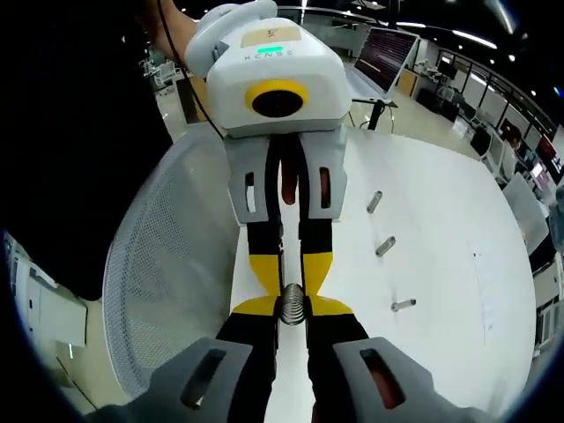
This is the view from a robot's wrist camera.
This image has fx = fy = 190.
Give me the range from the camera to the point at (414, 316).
Close to 24.2 cm.
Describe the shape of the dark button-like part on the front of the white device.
It is a rounded oval.
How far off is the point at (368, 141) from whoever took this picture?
That's 52.4 cm.
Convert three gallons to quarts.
Three gallons is equal to 12 quarts.
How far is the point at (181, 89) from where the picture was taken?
It's 154.1 cm away.
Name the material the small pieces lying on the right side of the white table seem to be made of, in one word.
Metal
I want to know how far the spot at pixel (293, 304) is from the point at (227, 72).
roughly 13.1 cm
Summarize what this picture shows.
A gripper with black and yellow fingers holds a small coiled metallic object above a white table with a few small metal pieces on it, in a large office-like room.
